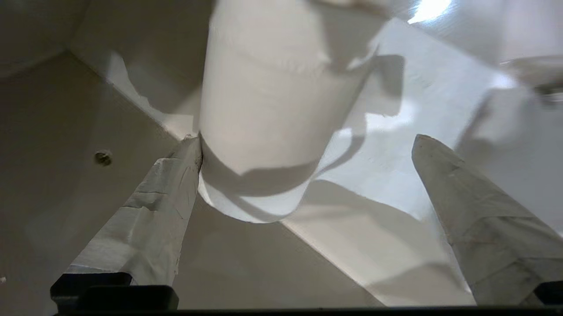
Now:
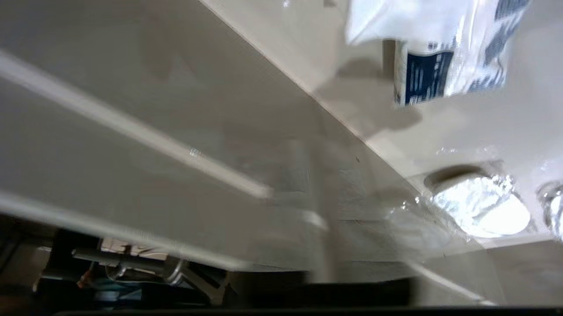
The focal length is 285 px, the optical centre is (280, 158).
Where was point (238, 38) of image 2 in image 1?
[286, 235]
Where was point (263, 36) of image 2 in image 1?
[317, 231]
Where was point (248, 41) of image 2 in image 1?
[297, 234]
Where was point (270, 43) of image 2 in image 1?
[325, 238]
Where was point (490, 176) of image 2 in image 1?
out of view
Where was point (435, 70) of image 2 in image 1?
out of view
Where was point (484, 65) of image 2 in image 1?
out of view
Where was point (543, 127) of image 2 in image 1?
out of view
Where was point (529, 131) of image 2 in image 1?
out of view
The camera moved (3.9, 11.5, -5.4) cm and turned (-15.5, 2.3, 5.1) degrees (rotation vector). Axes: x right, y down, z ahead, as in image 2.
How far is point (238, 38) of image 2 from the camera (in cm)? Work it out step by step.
Match in image 1: (286, 235)
Lens distortion: small
Corrected for the turn = (286, 235) rotated by (15.5, -2.3, -5.1) degrees = (278, 156)
Parallax in y = 156 − 38 = 118 px
Pixels from centre = 156 − 158 = -2 px
Depth = (focal length × move down − pixels from centre × move ahead) ÷ parallax = (285 × 11.5 − (-2) × (-5.4)) ÷ 118 = (3277.5 − 10.8) ÷ 118 = 3266.7 ÷ 118 = 27.7 cm
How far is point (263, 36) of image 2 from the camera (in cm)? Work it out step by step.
Match in image 1: (317, 231)
Lens distortion: small
Corrected for the turn = (317, 231) rotated by (15.5, -2.3, -5.1) degrees = (307, 149)
Parallax in y = 149 − 36 = 113 px
Pixels from centre = 149 − 158 = -9 px
Depth = (focal length × move down − pixels from centre × move ahead) ÷ parallax = (285 × 11.5 − (-9) × (-5.4)) ÷ 113 = (3277.5 − 48.6) ÷ 113 = 3228.9 ÷ 113 = 28.6 cm
